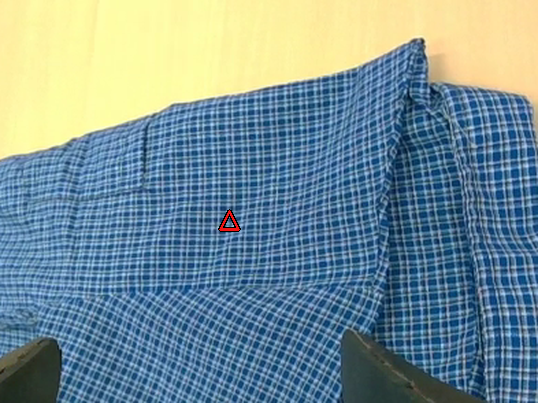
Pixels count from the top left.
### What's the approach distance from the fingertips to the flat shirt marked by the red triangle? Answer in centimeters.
about 16.3 cm

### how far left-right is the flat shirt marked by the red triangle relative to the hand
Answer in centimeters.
right by 1.3 cm

